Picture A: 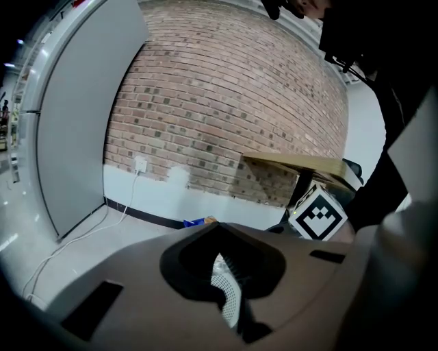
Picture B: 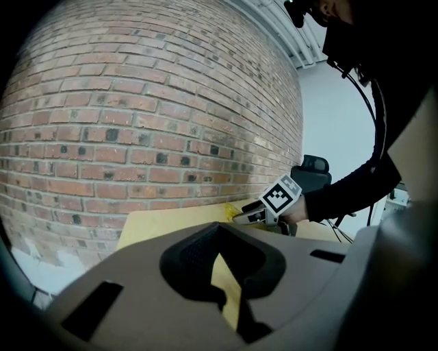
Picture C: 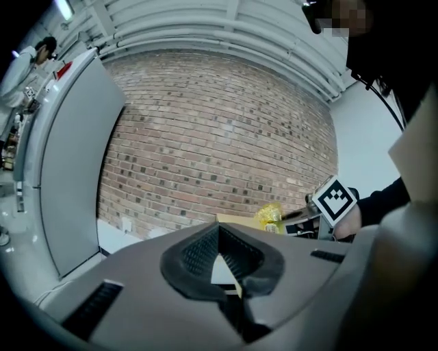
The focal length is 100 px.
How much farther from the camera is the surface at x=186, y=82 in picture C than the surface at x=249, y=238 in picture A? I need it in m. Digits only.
0.71
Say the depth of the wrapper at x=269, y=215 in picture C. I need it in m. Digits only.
0.22
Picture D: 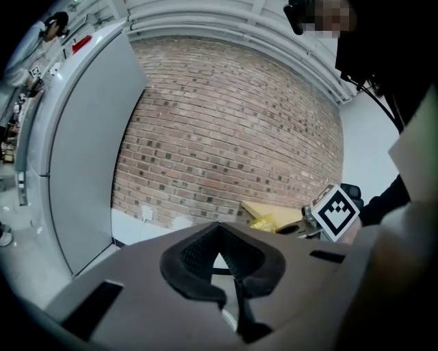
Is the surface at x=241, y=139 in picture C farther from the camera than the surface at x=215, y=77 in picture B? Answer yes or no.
Yes
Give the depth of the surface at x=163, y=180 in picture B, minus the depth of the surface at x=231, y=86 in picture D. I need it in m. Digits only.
-0.41
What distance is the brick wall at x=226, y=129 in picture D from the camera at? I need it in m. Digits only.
0.75
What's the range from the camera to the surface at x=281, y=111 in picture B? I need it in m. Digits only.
0.72
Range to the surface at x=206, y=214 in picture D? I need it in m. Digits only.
0.75
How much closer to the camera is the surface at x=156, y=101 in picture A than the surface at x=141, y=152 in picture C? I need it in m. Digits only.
0.13
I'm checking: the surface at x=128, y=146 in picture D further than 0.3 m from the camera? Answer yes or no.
Yes
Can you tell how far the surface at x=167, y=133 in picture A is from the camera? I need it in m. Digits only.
0.63
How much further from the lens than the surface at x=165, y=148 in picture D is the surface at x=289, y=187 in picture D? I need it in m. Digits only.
0.14
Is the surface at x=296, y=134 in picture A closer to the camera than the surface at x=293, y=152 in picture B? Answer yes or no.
Yes
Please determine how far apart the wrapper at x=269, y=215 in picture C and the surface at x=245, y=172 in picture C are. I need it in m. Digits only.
0.57
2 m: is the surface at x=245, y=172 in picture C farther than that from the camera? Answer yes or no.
No
